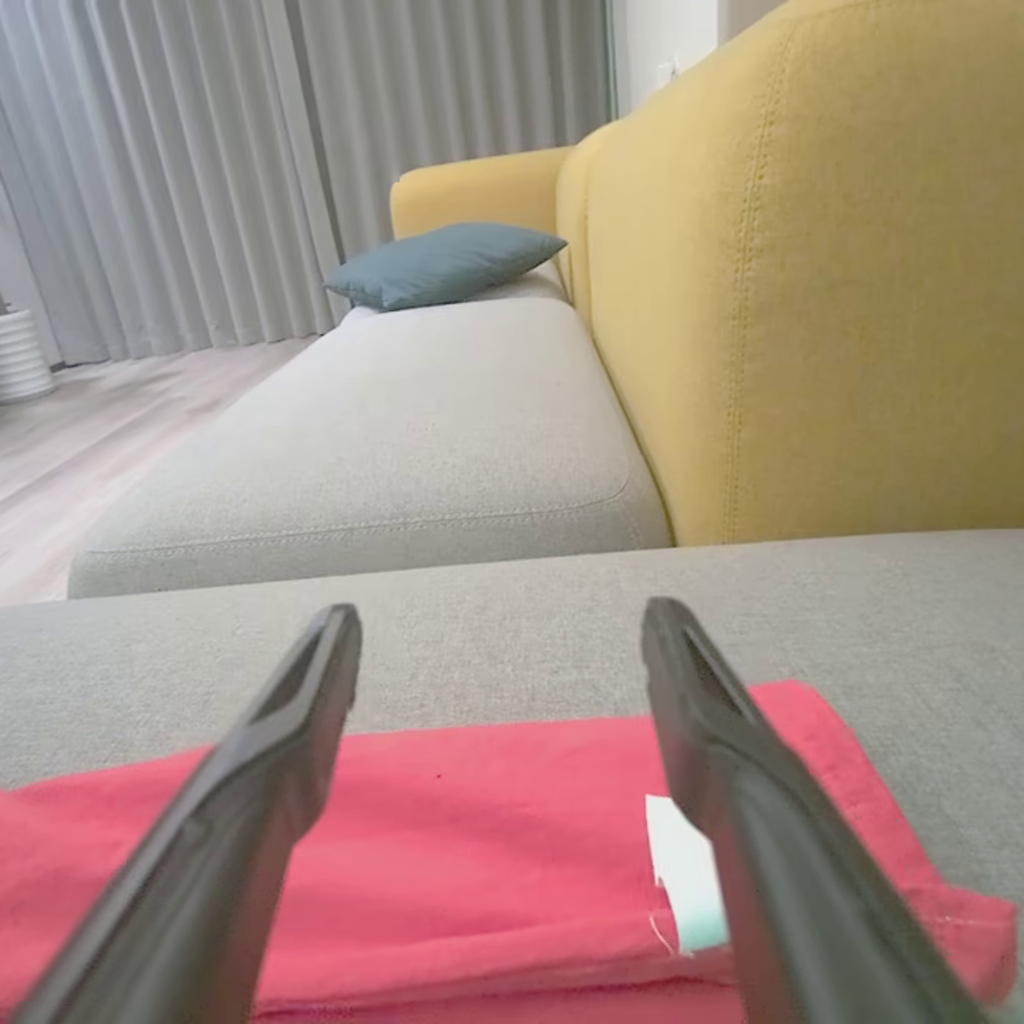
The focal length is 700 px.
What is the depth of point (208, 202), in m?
3.442
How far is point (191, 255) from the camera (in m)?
3.559
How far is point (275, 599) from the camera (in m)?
0.419
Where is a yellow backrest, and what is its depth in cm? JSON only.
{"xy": [879, 211], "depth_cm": 41.6}
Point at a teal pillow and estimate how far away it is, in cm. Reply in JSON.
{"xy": [455, 260], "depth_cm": 160.4}
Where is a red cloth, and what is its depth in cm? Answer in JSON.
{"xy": [474, 905], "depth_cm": 19.3}
